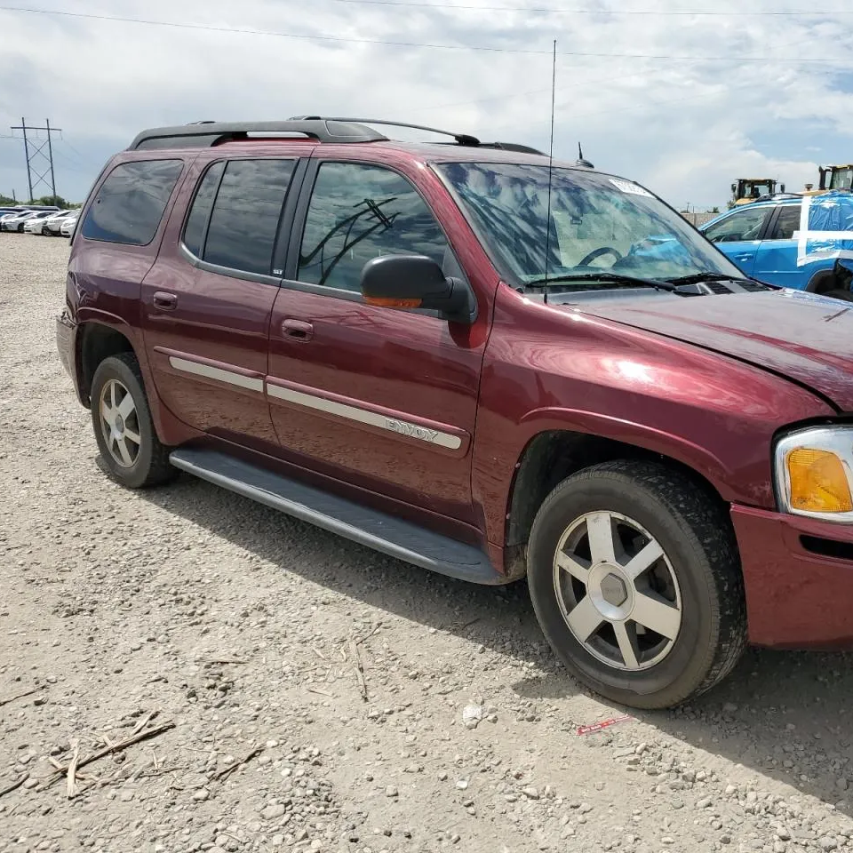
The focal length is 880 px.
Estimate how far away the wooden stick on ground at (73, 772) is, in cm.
252.7
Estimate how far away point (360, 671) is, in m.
3.121
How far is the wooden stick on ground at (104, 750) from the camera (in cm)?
264.6
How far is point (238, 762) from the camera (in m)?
2.557
